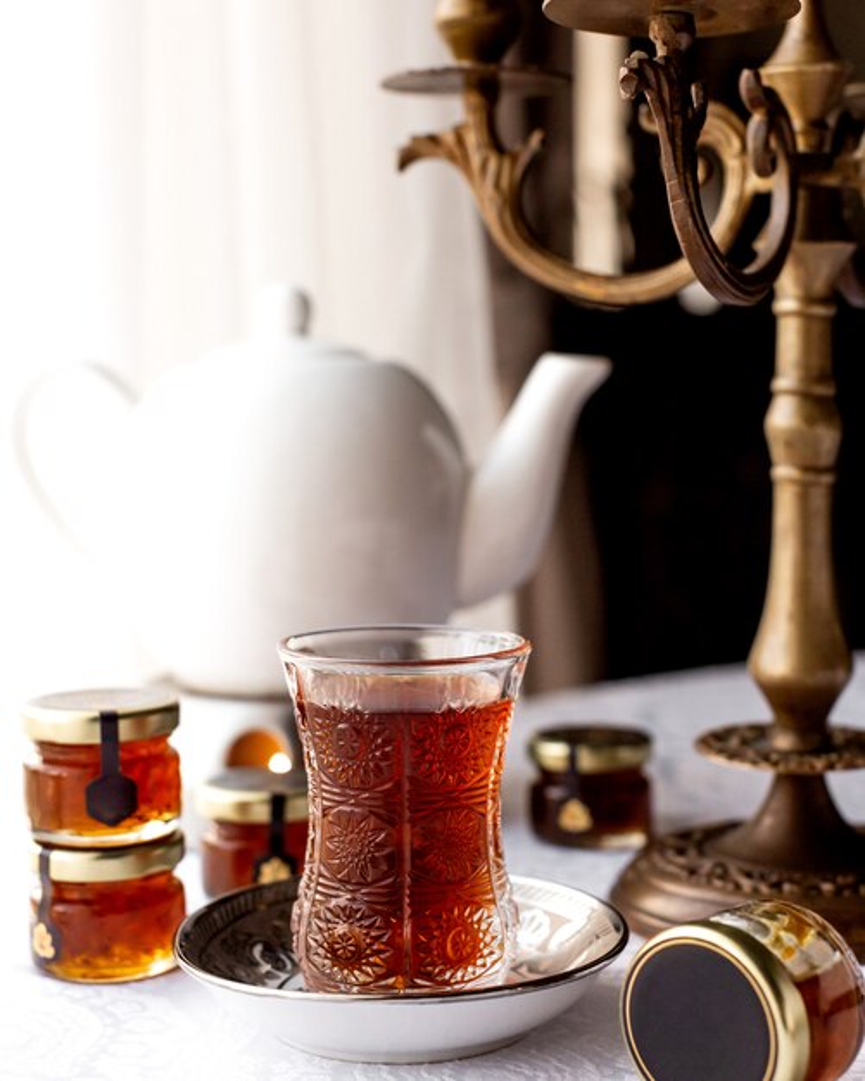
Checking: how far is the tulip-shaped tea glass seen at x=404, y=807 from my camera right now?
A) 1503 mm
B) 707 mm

B

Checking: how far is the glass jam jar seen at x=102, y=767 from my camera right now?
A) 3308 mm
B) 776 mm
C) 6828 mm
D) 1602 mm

B

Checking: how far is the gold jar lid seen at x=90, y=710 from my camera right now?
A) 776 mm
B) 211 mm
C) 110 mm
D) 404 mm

A

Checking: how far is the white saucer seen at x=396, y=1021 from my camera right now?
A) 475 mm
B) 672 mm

B

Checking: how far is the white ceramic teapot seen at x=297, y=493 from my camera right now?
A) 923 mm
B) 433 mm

A

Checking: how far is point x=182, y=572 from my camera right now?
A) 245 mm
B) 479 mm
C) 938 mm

C

